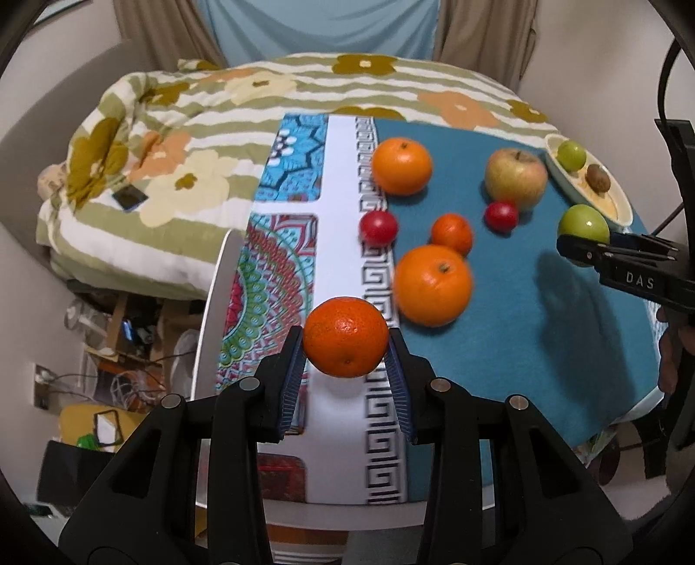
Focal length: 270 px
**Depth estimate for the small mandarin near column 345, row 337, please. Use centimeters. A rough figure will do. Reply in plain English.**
Looking through the camera, the small mandarin near column 345, row 337 is about 10 cm away.

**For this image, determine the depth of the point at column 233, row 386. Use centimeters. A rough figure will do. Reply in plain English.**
The z-distance from the camera to the point at column 233, row 386 is 7 cm.

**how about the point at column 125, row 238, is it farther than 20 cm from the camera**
yes

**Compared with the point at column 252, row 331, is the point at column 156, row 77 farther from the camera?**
yes

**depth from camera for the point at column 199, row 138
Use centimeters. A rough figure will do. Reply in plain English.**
Relative to the camera, the point at column 199, row 138 sits at a depth of 65 cm.

